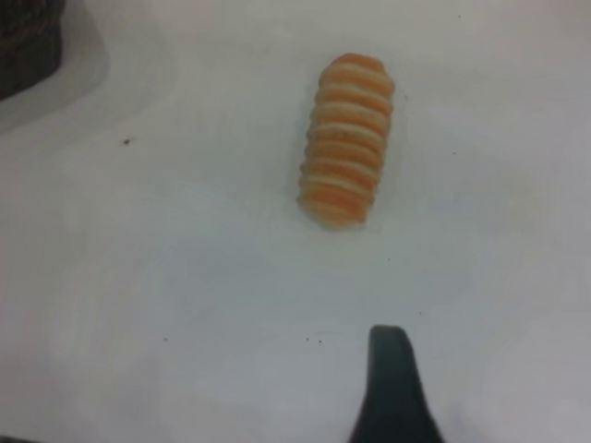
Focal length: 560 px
The bread at pixel (346, 138) has a width of 6.2 centimeters.
End to end, the bread at pixel (346, 138) spans about 14.4 centimeters.
Between the basket at pixel (28, 41) and the bread at pixel (346, 138), the distance is 26.3 centimeters.
